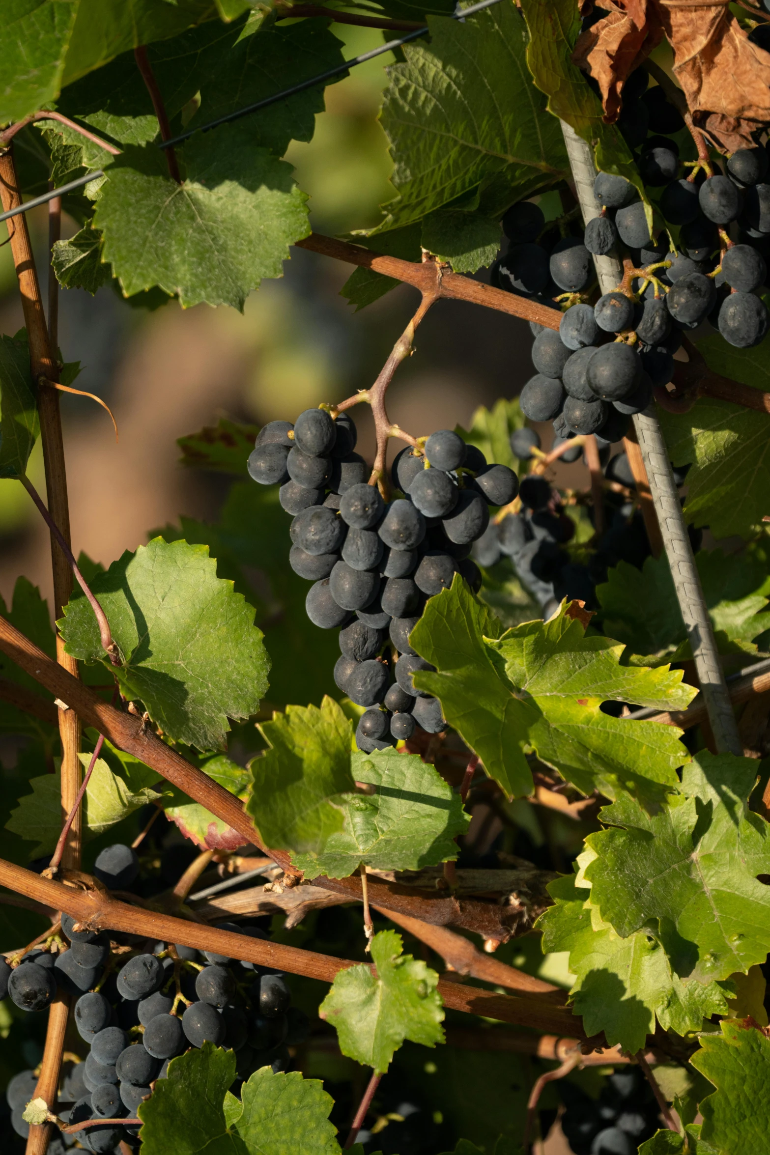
Q1. Could you tell me whether the grape cluster at (378, 552) would fit into a gap 4 cm wide? (yes/no)
A1. no

Q2. From the camera, how far is the green grape leaf at (549, 698)? Reply in plain English.
A2. Roughly 48.2 cm from the viewpoint.

Q3. wondering how long the grape cluster at (378, 552) is
Reply in plain English.
A3. It comes to about 12.0 cm.

Q4. How far is the small twig at (77, 574) from me, looking through this camera? Reply in plain English.
A4. It's about 49.7 cm away.

Q5. How long is the green grape leaf at (549, 698) at its longest point? Reply in plain English.
A5. Somewhere around 10.3 cm.

Q6. Need the small twig at (77, 574)'s length. Reply in plain English.
A6. Probably 7.6 cm.

